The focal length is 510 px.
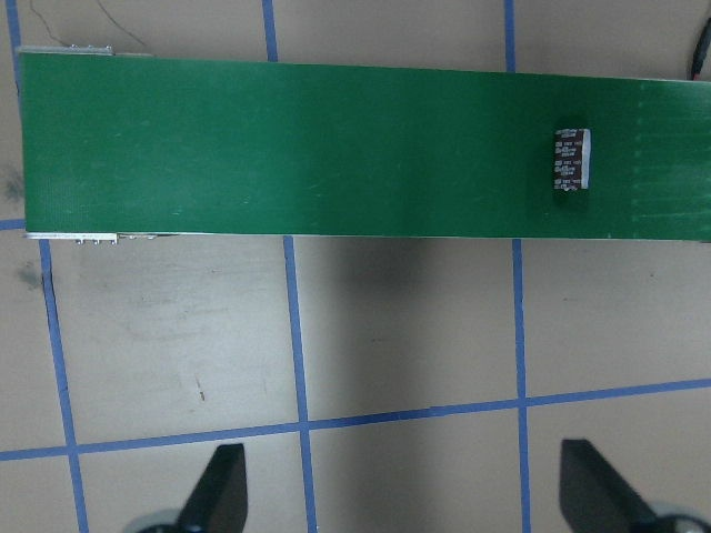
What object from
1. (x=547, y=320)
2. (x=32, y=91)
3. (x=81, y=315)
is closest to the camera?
(x=32, y=91)

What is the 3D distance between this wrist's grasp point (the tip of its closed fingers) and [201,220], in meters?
0.343

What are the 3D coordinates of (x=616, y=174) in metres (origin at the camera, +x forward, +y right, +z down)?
(0.483, 0.241, -0.085)

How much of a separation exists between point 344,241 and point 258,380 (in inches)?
6.82

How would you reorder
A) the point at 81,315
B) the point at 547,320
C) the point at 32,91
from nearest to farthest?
the point at 32,91, the point at 81,315, the point at 547,320

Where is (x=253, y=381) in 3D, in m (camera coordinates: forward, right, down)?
(0.544, -0.113, 0.123)

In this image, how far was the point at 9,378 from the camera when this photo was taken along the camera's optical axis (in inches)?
20.55

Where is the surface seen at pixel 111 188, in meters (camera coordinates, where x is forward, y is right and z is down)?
(0.443, -0.215, -0.067)

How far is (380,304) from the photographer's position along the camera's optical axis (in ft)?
1.795

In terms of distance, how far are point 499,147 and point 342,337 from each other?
248 millimetres

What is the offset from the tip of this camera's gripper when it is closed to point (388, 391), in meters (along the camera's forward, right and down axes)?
(0.397, 0.018, 0.078)

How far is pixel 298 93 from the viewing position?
451 millimetres

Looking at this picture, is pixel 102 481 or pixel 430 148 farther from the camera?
pixel 102 481

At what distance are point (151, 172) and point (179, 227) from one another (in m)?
0.052

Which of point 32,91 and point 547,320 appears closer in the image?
point 32,91

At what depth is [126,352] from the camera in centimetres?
53.0

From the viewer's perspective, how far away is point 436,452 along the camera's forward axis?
0.569 meters

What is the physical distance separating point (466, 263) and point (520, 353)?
0.118 metres

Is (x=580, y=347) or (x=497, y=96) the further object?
(x=580, y=347)

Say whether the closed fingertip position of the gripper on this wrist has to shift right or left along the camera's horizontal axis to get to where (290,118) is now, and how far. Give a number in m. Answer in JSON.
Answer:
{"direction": "left", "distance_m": 0.073}

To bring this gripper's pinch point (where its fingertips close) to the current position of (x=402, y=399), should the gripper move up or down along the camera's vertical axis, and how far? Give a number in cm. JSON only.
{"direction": "down", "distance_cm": 8.7}

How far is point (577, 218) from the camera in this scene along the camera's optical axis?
482 mm

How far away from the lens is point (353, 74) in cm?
45.3

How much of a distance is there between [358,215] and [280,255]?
0.112 metres

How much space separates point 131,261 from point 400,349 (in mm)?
293

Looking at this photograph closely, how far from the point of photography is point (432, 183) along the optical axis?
0.468 m

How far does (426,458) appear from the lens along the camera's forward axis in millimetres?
569
